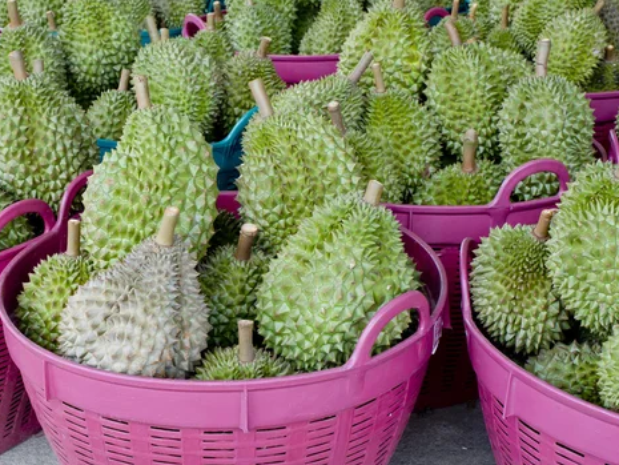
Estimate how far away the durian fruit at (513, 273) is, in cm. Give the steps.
Edges: (544, 210), (544, 349)
Actual size ≈ 33.9 cm
Size in pixels = 349 − 210 = 139 px
Focal length ≈ 920 px
Distance from the camera = focal length × actual size / size in pixels = 920 × 33.9 / 139 = 224.4 cm
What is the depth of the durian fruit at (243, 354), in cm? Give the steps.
Edges: (196, 369), (292, 369)
Actual size ≈ 21.5 cm
Size in pixels = 292 − 196 = 96 px
Distance from the camera = focal length × actual size / size in pixels = 920 × 21.5 / 96 = 206.0 cm
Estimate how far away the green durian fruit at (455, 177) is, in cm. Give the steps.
Edges: (476, 132), (415, 203)
Actual size ≈ 28.6 cm
Size in pixels = √((476 − 415)² + (203 − 132)²) = 94 px
Distance from the camera = focal length × actual size / size in pixels = 920 × 28.6 / 94 = 279.9 cm
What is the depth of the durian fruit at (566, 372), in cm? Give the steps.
Edges: (524, 367), (597, 367)
Actual size ≈ 16.6 cm
Size in pixels = 597 − 524 = 73 px
Distance from the camera = focal length × actual size / size in pixels = 920 × 16.6 / 73 = 209.2 cm
